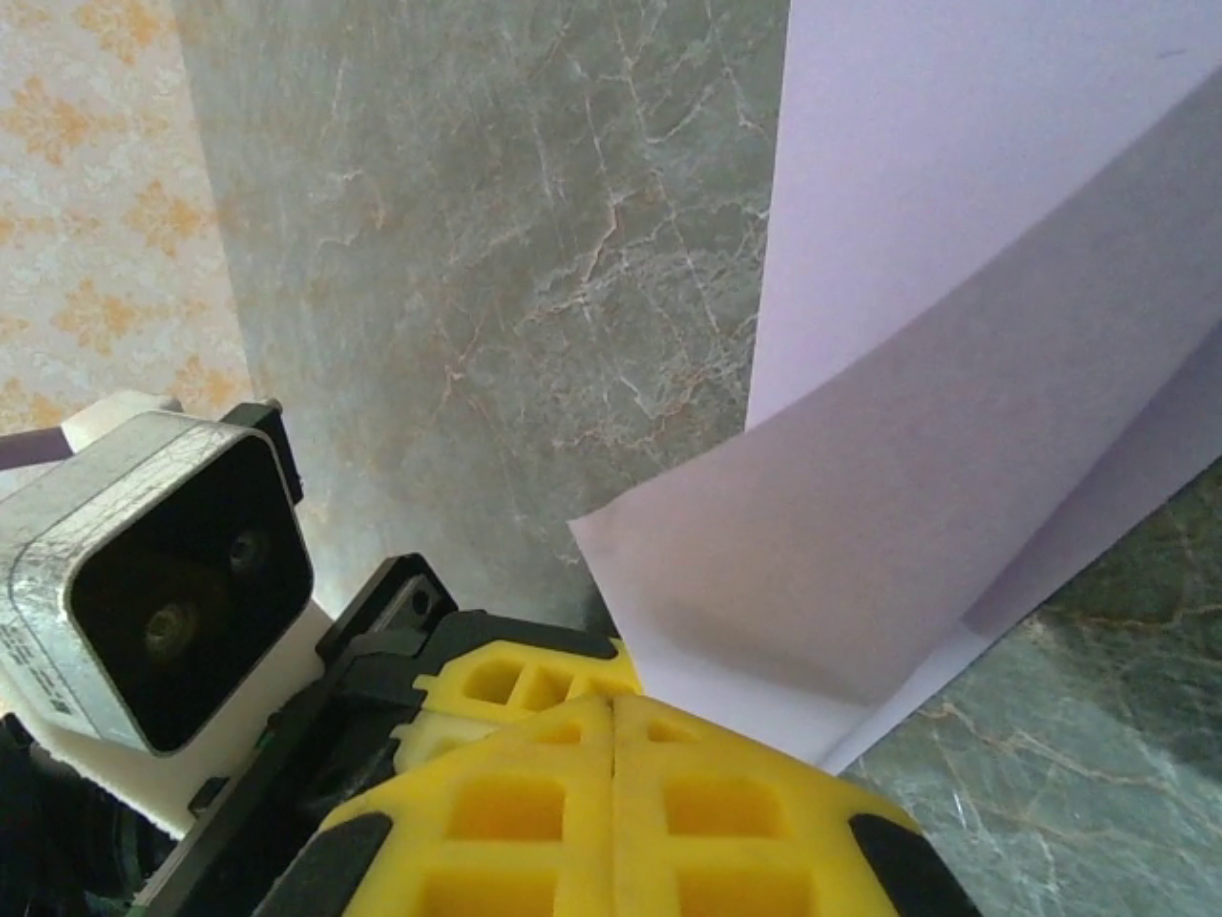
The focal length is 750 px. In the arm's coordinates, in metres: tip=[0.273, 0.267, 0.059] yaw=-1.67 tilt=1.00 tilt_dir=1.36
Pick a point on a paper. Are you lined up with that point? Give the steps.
Paper: at (821, 514)
Where the gripper would land if lowered straight down: (835, 636)
Gap right in the image ~ -0.005 m
Gap up in the image ~ 0.019 m
Image right, in the arm's axes = (cos(yaw), sin(yaw)) = (cos(-1.67), sin(-1.67)) = (-0.099, -0.995)
Image up, in the arm's axes = (-sin(yaw), cos(yaw)) = (0.995, -0.099)
Move = gap right * image right + gap up * image up = -0.005 * (-0.099, -0.995) + 0.019 * (0.995, -0.099) = (0.019, 0.003) m
New position = tip + move = (0.273, 0.267) + (0.019, 0.003) = (0.292, 0.270) m
Length of the move = sqrt(0.019**2 + 0.003**2) = 0.019 m
Lined up (within 0.02 m)? 0.019 < 0.02, so yes
